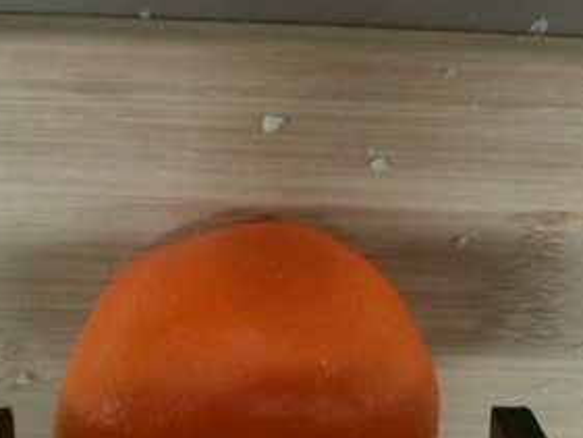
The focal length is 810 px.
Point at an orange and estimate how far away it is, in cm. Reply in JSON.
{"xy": [245, 428], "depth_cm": 13.1}
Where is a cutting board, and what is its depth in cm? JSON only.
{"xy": [573, 204], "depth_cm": 17.3}
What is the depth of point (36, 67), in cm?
15.9
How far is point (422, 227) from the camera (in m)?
0.175
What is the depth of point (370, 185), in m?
0.171
